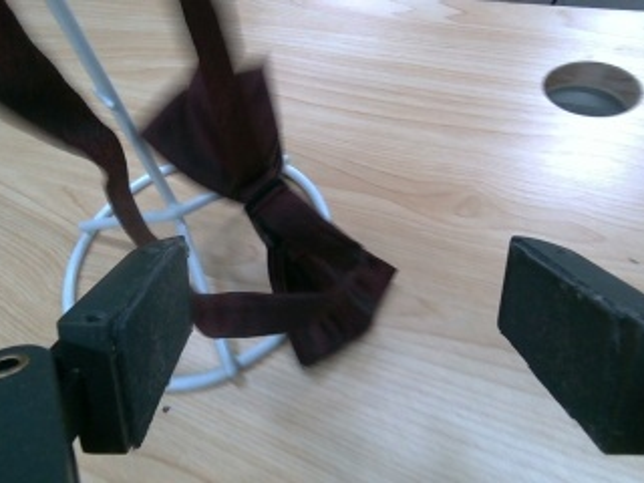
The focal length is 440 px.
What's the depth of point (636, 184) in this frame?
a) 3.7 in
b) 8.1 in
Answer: b
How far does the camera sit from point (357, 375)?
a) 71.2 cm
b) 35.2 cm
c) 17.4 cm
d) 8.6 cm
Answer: c
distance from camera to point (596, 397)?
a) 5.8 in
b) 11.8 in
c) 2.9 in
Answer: c
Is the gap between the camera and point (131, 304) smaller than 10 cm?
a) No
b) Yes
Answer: b
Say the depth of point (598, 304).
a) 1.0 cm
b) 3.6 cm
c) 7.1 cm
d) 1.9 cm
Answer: c
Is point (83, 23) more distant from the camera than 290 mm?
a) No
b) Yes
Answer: b
